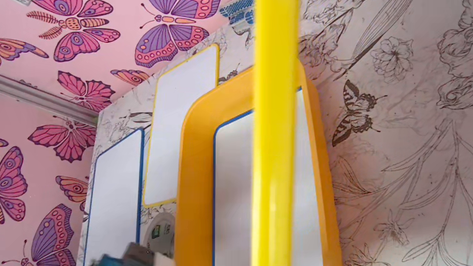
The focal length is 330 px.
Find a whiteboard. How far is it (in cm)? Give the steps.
Pixel: (189, 80)
Opposite edges: (144, 203), (197, 54)
Span in pixels = sqrt((197 - 144)**2 + (203 - 54)**2) = 158 px
Real span ~ 32.4 cm
Depth = focal length * real span / span in pixels = 330 * 32.4 / 158 = 67.7 cm
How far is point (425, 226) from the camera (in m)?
0.356
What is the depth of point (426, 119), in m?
0.388
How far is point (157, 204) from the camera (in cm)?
67.2
